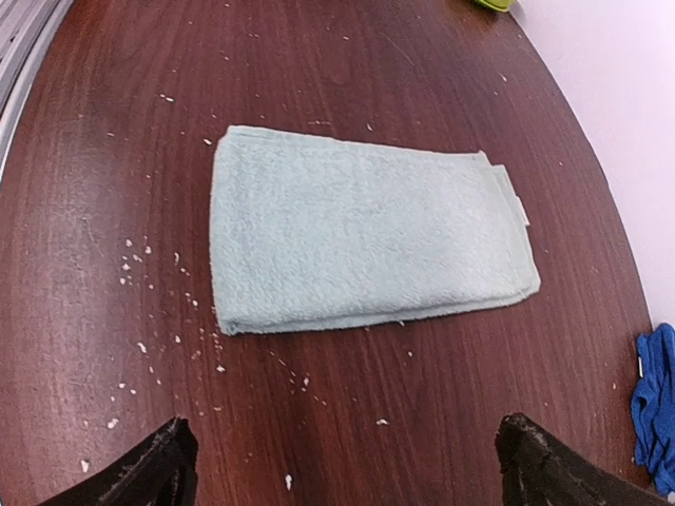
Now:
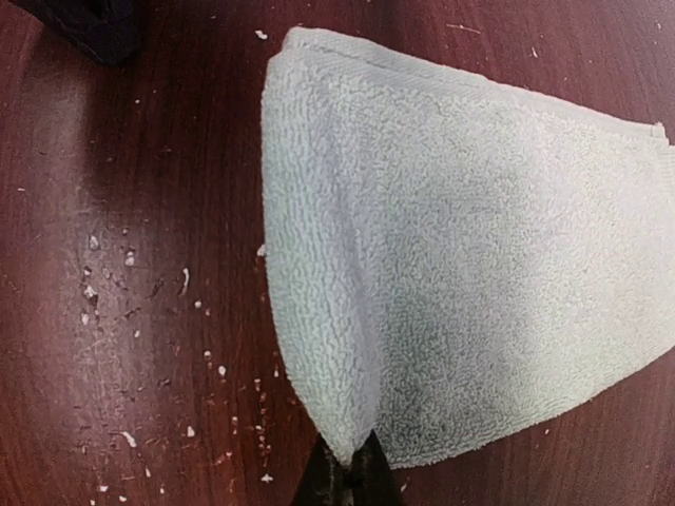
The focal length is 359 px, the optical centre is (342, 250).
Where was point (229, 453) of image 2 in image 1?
[198, 352]
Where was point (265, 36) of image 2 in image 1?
[209, 142]
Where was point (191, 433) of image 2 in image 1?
[178, 340]
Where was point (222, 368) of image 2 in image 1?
[195, 301]
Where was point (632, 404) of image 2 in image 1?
[498, 345]
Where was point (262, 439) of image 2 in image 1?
[216, 341]
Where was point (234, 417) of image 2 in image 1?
[201, 329]
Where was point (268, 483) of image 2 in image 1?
[221, 372]
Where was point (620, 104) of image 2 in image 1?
[446, 145]
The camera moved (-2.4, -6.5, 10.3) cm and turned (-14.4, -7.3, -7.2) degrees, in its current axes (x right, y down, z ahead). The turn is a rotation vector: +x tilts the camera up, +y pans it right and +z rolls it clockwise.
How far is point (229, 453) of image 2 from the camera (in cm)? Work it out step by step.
Same point in image 1: (198, 352)
Lens distortion: too large to triangulate
Estimated depth: about 9.6 cm
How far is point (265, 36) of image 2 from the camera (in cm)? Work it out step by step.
Same point in image 1: (209, 142)
Lens distortion: too large to triangulate
Estimated depth: about 10.8 cm
